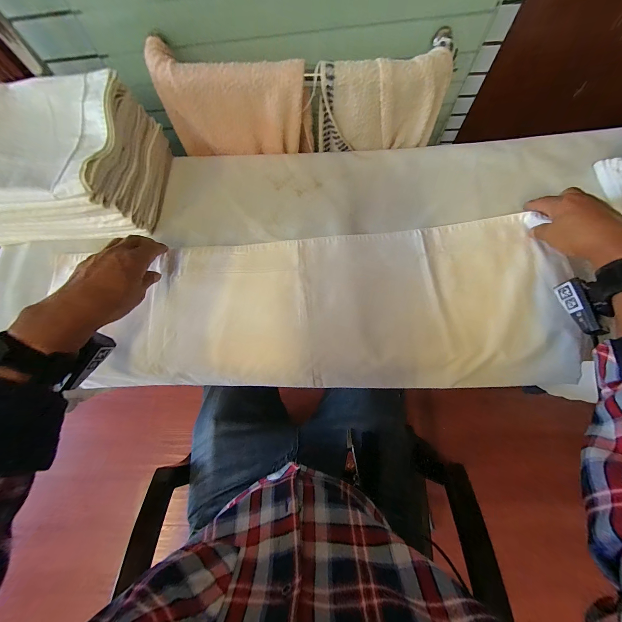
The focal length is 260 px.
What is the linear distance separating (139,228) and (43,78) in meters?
0.268

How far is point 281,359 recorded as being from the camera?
1.278ft

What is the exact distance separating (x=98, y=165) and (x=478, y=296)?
1.881 feet

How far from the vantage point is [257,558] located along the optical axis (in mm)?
265

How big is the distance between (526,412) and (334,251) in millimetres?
798

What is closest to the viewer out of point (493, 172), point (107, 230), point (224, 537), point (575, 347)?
point (224, 537)

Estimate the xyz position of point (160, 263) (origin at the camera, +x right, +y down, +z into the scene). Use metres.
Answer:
(-0.243, -0.077, 0.422)

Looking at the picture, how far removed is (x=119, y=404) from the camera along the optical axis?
1033mm

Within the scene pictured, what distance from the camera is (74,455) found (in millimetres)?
968

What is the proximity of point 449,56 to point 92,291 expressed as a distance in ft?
1.825

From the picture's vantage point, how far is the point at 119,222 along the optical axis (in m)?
0.406

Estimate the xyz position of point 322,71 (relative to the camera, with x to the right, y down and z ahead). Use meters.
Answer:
(0.016, -0.339, 0.371)

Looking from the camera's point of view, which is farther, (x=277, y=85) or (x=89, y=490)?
(x=89, y=490)

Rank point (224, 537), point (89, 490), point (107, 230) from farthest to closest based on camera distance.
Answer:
point (89, 490), point (107, 230), point (224, 537)

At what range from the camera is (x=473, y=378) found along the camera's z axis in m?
0.386

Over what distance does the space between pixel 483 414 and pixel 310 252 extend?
840mm

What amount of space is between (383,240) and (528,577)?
942 millimetres

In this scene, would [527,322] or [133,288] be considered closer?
[133,288]

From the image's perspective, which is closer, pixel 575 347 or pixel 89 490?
pixel 575 347

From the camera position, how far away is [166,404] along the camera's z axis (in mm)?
1160

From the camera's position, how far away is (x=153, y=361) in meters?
0.386

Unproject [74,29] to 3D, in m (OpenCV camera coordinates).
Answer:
(-0.348, -0.414, 0.385)

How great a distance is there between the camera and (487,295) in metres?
0.400
